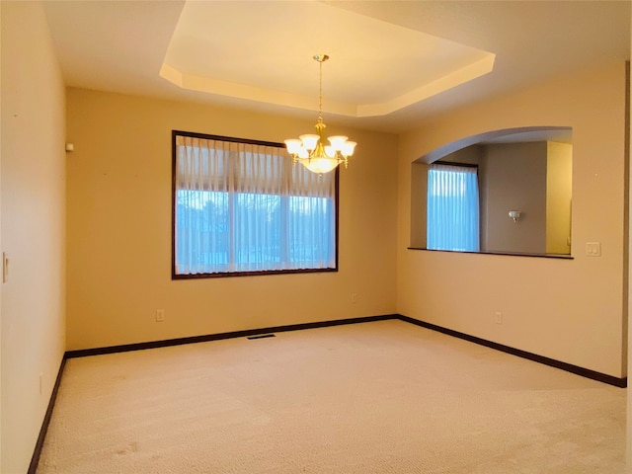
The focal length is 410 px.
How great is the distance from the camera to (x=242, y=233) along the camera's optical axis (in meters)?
4.80

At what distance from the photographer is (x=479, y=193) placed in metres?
7.00

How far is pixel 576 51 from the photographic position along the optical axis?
316 centimetres

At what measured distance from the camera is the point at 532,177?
6637 mm

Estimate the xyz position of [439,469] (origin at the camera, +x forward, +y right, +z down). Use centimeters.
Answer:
(216, 64, 121)

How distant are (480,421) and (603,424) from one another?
0.78 m

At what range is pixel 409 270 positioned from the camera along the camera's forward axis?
18.7ft

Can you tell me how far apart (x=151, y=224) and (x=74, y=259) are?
781mm

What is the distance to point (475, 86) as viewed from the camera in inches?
155

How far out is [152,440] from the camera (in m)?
2.44

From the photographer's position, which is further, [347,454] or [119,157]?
[119,157]

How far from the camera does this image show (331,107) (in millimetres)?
4879

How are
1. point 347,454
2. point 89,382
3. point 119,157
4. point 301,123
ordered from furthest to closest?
point 301,123
point 119,157
point 89,382
point 347,454

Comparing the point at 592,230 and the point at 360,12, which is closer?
the point at 360,12

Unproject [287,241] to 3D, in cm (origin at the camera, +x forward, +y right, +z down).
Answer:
(509, -35, 5)

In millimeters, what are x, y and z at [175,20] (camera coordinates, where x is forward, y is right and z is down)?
(2734, -927, -1429)

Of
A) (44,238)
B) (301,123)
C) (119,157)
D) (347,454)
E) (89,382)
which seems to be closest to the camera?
(347,454)

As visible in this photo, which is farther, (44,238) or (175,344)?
(175,344)

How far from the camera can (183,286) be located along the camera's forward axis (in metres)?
4.51

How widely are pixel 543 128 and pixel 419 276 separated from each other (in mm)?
2327

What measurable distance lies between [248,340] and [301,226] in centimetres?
150

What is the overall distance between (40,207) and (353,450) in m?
2.36

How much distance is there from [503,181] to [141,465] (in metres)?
6.56
